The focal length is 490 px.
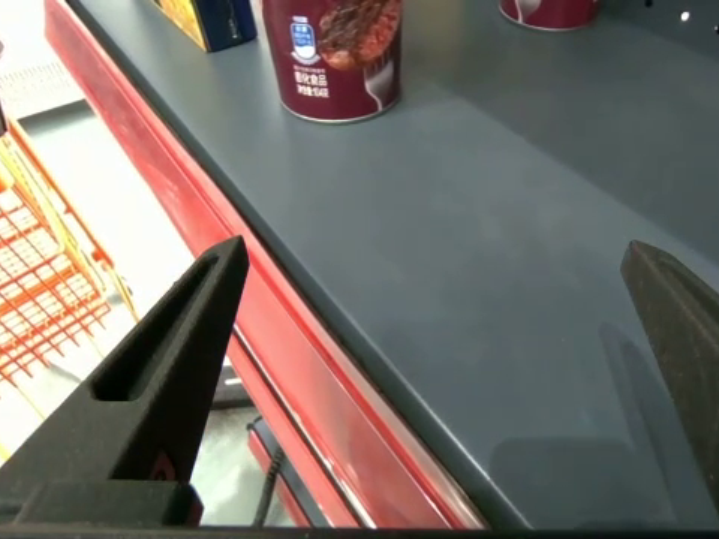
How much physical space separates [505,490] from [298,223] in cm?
13.3

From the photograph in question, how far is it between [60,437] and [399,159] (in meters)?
0.195

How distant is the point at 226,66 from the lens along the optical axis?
1.010ft

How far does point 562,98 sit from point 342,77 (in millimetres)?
126

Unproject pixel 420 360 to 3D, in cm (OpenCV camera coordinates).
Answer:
(2.1, 3.1, 16.8)

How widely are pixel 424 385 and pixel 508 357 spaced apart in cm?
3.1

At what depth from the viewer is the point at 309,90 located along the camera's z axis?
25.1 cm

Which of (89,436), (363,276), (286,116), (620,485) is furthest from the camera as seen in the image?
(286,116)

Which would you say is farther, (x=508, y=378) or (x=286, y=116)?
(x=286, y=116)

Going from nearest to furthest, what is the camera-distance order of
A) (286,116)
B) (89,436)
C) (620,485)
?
(89,436) < (620,485) < (286,116)

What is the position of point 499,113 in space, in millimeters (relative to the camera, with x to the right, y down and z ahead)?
(77, -86, 262)

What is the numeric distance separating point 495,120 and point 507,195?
6.1 cm

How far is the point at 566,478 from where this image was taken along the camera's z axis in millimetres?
139

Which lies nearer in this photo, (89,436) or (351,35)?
(89,436)

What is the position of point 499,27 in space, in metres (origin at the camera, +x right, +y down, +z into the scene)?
(0.097, -0.167, 0.329)

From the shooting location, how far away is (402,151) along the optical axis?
24.4 cm

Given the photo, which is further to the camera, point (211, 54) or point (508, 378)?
point (211, 54)

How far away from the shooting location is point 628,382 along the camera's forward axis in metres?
0.157

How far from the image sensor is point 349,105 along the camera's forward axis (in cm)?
25.6

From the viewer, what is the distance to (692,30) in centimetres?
30.5

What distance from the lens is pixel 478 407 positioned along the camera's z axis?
0.155 m

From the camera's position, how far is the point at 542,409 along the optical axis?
15.3 centimetres
